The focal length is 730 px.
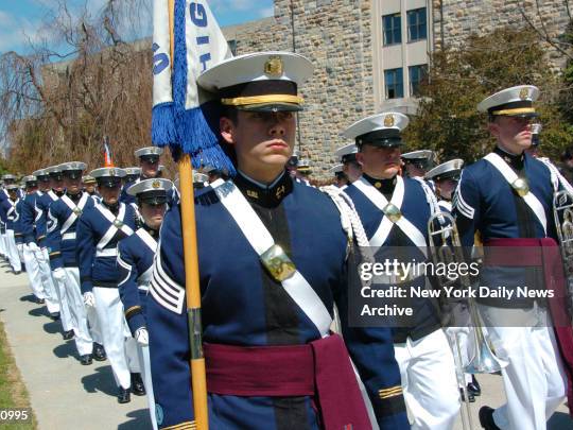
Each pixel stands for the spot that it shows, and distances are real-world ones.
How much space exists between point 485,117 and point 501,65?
5.95 feet

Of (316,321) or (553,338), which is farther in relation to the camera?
(553,338)

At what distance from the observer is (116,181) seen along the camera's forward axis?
8.31m

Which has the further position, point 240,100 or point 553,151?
point 553,151

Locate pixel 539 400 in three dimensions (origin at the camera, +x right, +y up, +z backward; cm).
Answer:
(173, -127, -498)

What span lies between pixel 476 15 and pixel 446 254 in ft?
89.8

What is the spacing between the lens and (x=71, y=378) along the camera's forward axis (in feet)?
28.4

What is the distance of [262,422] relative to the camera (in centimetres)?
261

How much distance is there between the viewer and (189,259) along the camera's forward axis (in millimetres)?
2548

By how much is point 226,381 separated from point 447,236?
9.67ft

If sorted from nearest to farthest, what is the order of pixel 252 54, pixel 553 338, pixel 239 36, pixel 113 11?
pixel 252 54
pixel 553 338
pixel 113 11
pixel 239 36

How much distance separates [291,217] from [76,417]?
16.9 feet

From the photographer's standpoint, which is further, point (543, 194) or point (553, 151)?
point (553, 151)

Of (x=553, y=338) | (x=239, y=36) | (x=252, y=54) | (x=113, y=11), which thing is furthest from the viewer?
(x=239, y=36)

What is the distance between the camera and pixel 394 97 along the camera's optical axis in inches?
1364

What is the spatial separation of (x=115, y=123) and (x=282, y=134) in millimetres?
17899

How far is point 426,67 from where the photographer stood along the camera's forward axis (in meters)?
30.7

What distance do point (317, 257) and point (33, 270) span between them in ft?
42.2

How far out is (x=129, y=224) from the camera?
814 centimetres

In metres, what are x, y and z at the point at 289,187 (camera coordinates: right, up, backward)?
(0.01, 0.11, -2.89)

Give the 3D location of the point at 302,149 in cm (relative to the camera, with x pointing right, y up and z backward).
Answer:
(86, 345, -3818)

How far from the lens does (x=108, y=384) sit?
329 inches

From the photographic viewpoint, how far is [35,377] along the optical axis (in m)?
8.68
